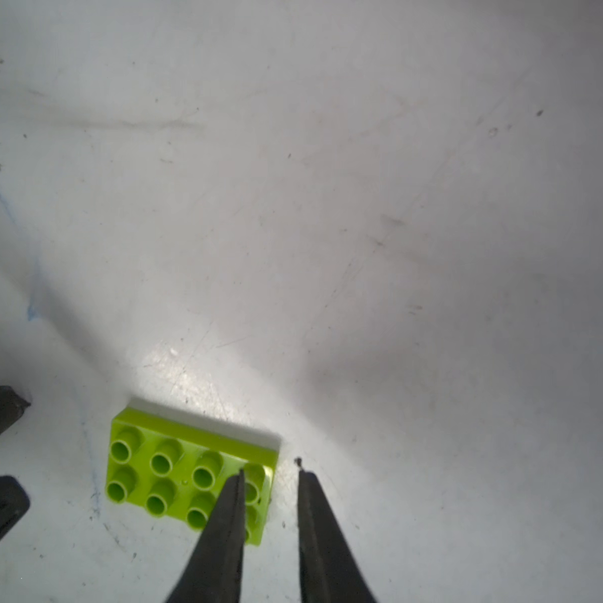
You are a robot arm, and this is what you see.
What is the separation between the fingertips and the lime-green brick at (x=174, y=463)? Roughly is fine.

5 centimetres.

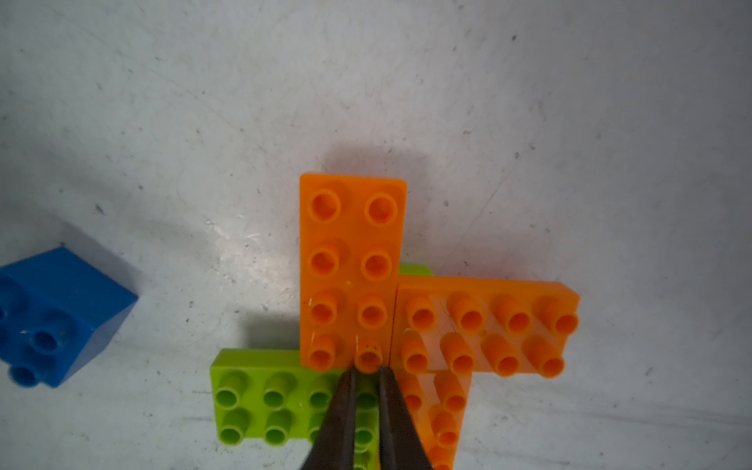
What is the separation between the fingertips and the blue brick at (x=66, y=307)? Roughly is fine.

10 centimetres.

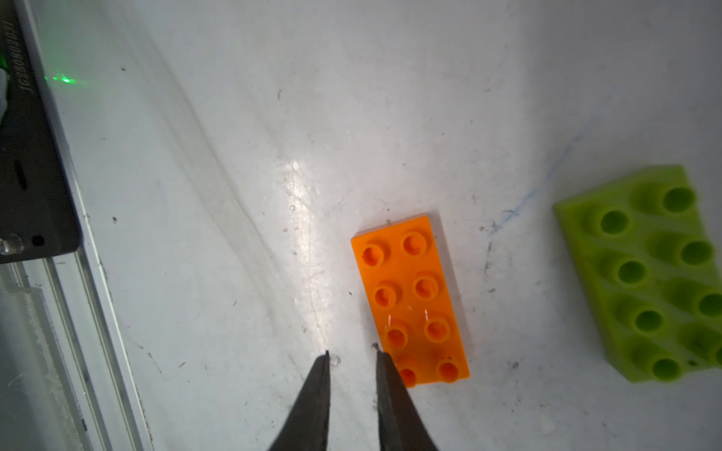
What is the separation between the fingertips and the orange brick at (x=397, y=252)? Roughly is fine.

4 centimetres.

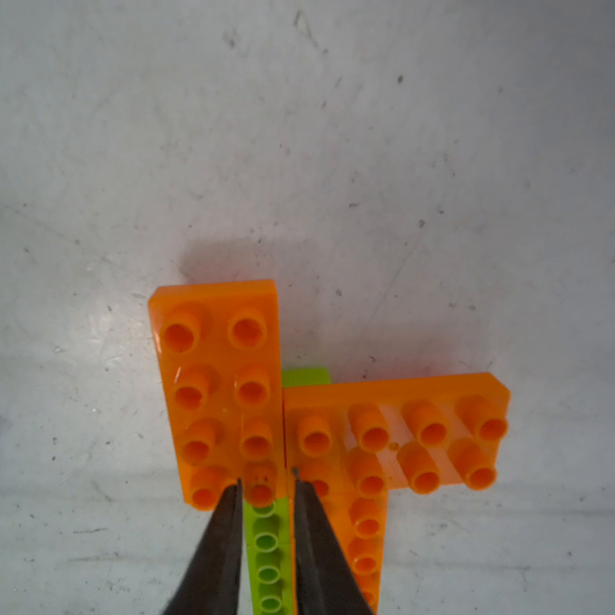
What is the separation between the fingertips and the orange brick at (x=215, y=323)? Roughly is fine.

5 centimetres.

